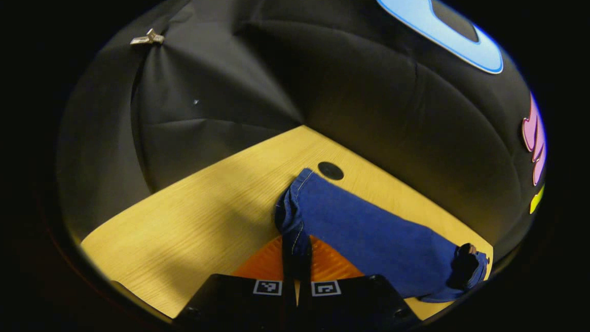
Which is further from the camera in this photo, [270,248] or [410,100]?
[410,100]

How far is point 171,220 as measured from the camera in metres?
0.130

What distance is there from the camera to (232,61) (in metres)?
0.278

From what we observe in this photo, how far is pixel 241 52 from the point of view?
0.263 metres

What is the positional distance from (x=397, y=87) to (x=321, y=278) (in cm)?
28.8

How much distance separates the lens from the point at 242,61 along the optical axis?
11.04 inches

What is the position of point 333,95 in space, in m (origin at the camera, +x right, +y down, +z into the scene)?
(0.071, -0.150, 0.276)

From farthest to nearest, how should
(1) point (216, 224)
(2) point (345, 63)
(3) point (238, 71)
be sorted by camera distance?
(3) point (238, 71)
(2) point (345, 63)
(1) point (216, 224)

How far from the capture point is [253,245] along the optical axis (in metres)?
0.142

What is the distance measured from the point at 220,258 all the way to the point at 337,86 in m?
0.329

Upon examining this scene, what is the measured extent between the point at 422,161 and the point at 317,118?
9.63 inches

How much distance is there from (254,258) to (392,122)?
300 mm

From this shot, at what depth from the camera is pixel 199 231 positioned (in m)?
0.134

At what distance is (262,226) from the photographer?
6.38 inches

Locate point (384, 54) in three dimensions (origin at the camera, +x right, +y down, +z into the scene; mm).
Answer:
(136, -195, 168)

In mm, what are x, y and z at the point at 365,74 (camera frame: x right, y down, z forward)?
(114, -169, 210)

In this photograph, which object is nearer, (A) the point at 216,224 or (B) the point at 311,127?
(A) the point at 216,224

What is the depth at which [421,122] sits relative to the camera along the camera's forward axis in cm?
20.9

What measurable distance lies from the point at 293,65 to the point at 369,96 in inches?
6.22

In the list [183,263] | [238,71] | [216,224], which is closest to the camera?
[183,263]

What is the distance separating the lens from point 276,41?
0.228m

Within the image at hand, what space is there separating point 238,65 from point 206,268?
1.326 ft

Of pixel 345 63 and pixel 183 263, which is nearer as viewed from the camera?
pixel 183 263
